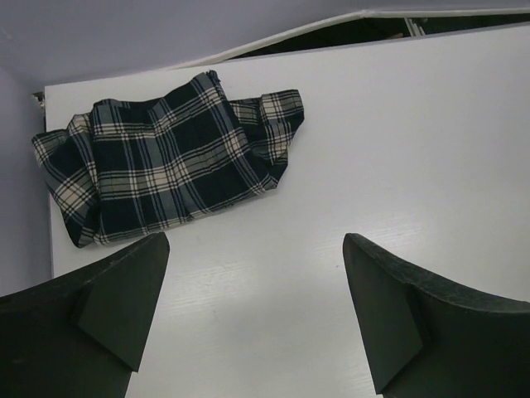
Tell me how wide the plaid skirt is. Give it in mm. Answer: 180
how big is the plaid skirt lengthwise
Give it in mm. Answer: 373
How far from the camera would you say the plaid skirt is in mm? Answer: 446
